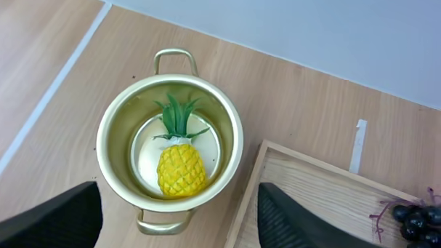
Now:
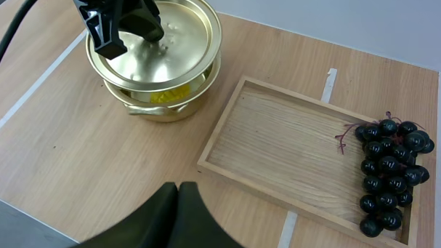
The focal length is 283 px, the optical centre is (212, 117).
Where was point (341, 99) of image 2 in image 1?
[373, 161]
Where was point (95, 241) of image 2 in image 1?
on the gripper
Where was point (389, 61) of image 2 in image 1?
[423, 108]
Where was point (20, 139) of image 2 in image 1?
hidden
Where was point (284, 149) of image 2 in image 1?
hidden
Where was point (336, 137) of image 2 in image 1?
[370, 217]
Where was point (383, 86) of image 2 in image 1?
[417, 142]
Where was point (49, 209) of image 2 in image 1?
out of view
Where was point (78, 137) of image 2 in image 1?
hidden
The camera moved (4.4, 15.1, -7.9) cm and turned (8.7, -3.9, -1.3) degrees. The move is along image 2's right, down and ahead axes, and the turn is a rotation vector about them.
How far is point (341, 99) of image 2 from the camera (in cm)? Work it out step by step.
Match in image 1: (373, 161)
Lens distortion: small
Corrected for the turn = (373, 161) rotated by (-8.7, 3.9, 1.3) degrees = (405, 214)
Disparity in y = 214 - 99 = 115 px
Pixels from centre = 214 - 117 = 97 px
Depth = (focal length * move down - pixels from centre * move ahead) / disparity = (283 * 15.1 - 97 * (-7.9)) / 115 = (4273.3 - (-766.3)) / 115 = 5039.6 / 115 = 43.8 cm
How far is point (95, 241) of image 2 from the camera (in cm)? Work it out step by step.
Match in image 1: it moves with the camera, so can't triangulate
Estimated depth: about 6.4 cm
